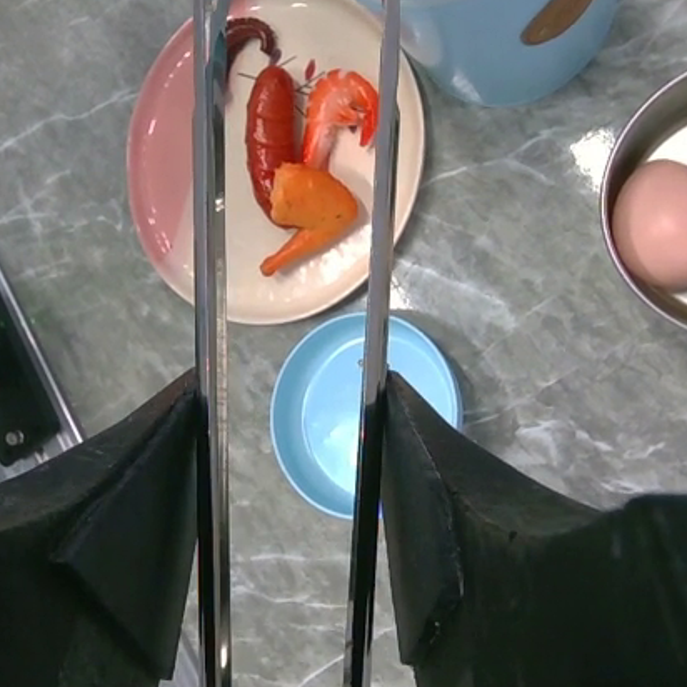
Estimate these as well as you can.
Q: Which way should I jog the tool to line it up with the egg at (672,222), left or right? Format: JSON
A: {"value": "right"}
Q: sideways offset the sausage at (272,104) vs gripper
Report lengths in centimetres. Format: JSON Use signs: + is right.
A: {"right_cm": -2.2}
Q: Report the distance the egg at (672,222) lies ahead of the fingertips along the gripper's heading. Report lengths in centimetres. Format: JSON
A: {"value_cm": 12.4}
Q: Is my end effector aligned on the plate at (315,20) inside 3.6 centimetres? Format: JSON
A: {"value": false}
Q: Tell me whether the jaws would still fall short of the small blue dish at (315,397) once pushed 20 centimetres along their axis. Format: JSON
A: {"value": false}
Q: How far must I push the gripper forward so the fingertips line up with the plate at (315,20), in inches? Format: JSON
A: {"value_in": 11.7}
